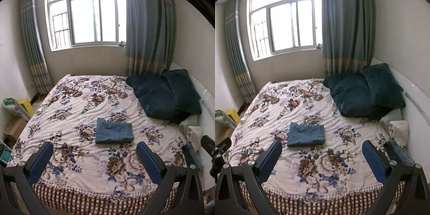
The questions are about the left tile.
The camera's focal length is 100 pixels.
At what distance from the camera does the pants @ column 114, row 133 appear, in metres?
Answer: About 0.858m
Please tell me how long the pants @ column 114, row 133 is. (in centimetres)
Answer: About 33.3cm
